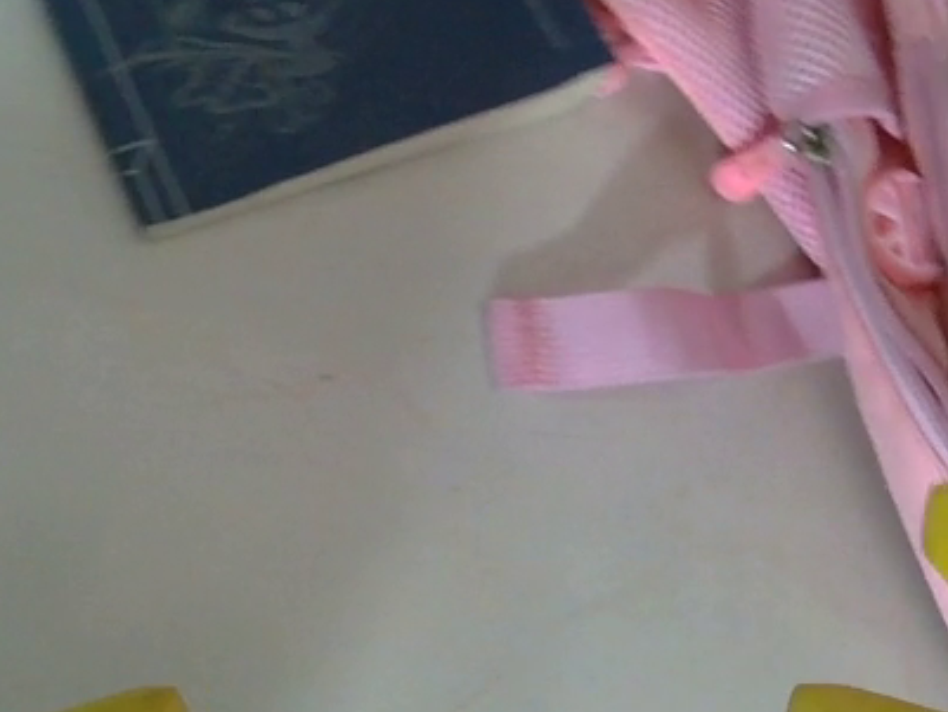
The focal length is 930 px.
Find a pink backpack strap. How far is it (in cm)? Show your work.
Location: (637, 337)
Opposite edges: (662, 290), (669, 379)
Size in pixels = √((669 - 662)² + (379 - 290)²) = 89 px
Real size ≈ 2.7 cm
Distance from the camera = focal length · real size / size in pixels = 930 · 2.7 / 89 = 28.2 cm
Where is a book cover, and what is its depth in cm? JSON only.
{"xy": [289, 1], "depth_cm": 23.0}
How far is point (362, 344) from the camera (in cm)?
23.4
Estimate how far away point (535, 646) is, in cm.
24.1
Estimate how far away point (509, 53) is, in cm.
24.9
